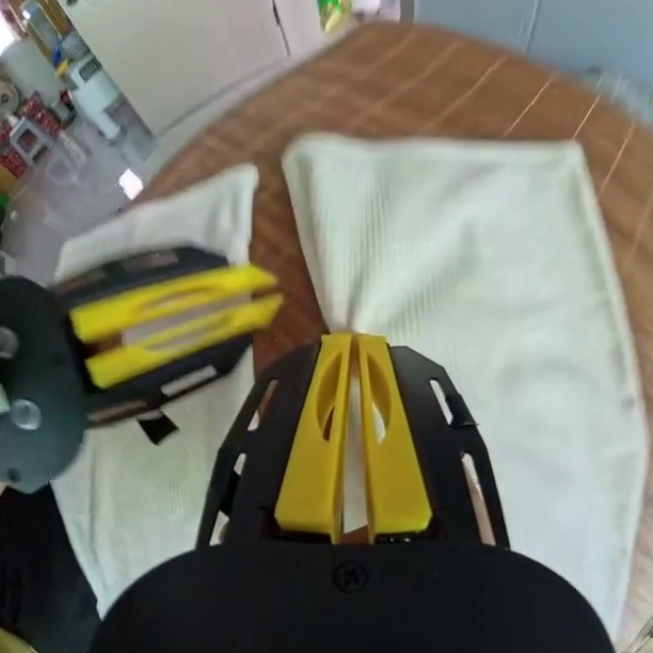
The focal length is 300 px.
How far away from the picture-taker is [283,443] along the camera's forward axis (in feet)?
0.24

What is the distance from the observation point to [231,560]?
4.5 centimetres

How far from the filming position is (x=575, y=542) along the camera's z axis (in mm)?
103

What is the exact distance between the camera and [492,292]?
159 millimetres

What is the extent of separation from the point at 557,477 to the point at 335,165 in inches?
9.82

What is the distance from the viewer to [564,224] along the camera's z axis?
0.16m

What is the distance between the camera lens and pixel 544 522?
4.46 inches

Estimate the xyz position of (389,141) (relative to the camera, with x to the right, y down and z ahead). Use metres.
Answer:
(0.049, -0.154, 0.218)

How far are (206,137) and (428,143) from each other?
0.721 feet

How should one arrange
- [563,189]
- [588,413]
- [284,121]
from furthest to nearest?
[284,121] > [563,189] > [588,413]

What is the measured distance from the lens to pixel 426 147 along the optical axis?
199mm

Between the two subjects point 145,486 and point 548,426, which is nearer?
point 548,426

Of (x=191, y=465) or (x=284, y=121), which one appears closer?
(x=191, y=465)

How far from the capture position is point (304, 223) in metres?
0.20

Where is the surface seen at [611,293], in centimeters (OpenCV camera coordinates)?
(18.9, -2.7, 14.1)

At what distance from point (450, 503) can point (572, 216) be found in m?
0.22

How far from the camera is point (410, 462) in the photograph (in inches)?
2.62

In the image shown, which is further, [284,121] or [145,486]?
[284,121]

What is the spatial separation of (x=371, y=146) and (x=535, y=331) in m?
0.18

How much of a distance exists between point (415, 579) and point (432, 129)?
0.936ft

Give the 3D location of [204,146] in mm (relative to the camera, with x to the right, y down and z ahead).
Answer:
(-126, -181, 262)

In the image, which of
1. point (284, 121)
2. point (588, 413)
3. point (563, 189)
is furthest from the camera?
point (284, 121)

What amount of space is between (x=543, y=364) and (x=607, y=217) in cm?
14.4
